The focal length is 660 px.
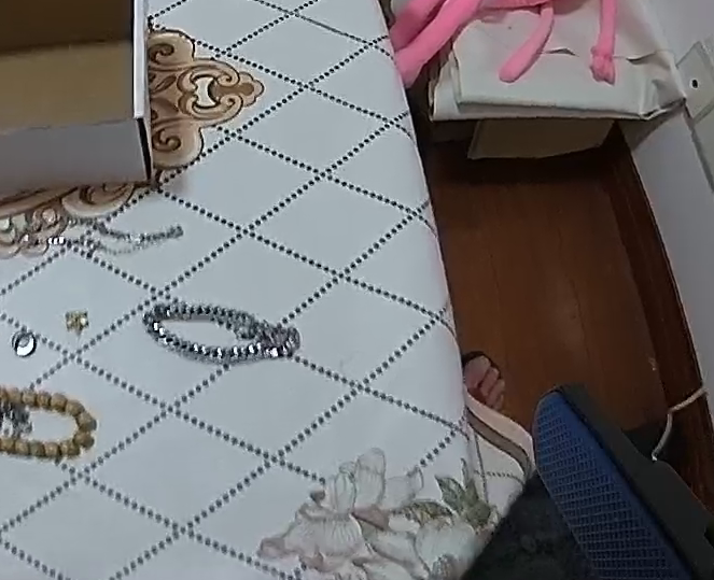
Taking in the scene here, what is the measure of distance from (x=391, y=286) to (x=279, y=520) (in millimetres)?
150

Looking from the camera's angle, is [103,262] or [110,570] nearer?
[110,570]

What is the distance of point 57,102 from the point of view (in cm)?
38.8

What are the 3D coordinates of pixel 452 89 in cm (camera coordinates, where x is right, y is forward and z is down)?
(11.8, 76.1, -23.4)

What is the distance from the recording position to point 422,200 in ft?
1.382

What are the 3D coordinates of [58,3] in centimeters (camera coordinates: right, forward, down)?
(-18.9, 36.7, -18.2)

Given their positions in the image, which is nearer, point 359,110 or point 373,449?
point 373,449

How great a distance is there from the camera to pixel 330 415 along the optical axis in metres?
0.367

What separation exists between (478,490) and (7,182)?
0.334 m

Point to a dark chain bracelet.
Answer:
(224, 329)

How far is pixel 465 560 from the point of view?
35.9cm

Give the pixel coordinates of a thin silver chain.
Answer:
(116, 238)

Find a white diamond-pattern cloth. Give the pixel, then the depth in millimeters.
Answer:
[262, 133], 413 millimeters

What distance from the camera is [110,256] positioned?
368 millimetres

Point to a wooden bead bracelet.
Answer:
(36, 426)

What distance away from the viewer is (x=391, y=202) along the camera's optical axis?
16.30 inches

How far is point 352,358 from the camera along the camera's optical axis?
37.9cm

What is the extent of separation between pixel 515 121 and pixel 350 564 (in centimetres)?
62.7

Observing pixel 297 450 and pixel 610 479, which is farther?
pixel 297 450

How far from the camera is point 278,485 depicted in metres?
0.349

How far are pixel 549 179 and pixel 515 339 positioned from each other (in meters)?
0.260
